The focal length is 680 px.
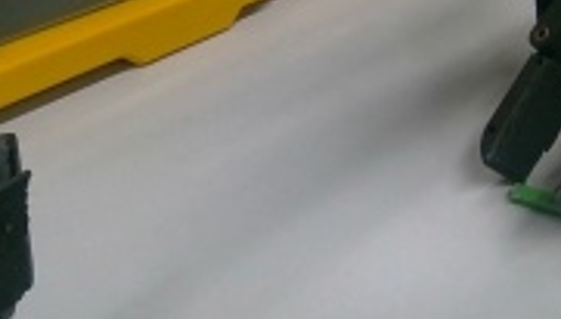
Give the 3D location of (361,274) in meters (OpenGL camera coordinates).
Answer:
(0.024, -0.034, -0.202)

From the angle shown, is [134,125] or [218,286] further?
[134,125]

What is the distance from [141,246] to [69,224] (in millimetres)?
25

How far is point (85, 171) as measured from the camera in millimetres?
235

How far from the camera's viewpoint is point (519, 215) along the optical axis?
222mm

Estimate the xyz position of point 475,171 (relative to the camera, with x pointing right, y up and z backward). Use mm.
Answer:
(69, -4, -237)

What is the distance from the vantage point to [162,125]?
0.256m

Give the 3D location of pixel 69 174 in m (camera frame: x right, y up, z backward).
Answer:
(-0.072, -0.005, -0.234)

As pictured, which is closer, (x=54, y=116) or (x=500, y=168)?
(x=500, y=168)

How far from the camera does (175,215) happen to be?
22.0 centimetres

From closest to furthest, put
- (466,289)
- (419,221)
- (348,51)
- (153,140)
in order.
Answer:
1. (466,289)
2. (419,221)
3. (153,140)
4. (348,51)

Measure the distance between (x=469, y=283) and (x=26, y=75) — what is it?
17.1 centimetres

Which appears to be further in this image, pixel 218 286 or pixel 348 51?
pixel 348 51

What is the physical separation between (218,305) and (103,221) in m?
0.050

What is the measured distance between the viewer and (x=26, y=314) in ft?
0.621

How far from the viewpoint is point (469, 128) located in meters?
0.257

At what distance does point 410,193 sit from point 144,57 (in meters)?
0.128

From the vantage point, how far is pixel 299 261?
0.206 metres

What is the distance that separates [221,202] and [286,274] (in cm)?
3.7

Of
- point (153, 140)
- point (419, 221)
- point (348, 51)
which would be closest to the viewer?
point (419, 221)

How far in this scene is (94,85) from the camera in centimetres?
27.5

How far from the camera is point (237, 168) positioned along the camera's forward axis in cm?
23.8

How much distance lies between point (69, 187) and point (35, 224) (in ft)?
0.061
